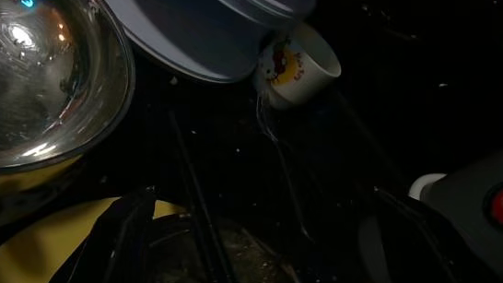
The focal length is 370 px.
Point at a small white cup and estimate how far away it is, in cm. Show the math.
Pixel: (298, 64)
Endpoints: (267, 87), (326, 42)
Span in pixels = √((326 - 267)² + (87 - 42)²) = 74 px
Real span ≈ 8.3 cm
Depth = focal length · real span / span in pixels = 370 · 8.3 / 74 = 41.5 cm
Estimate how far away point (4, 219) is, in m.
0.186
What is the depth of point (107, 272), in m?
0.071
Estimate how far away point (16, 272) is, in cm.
17.4
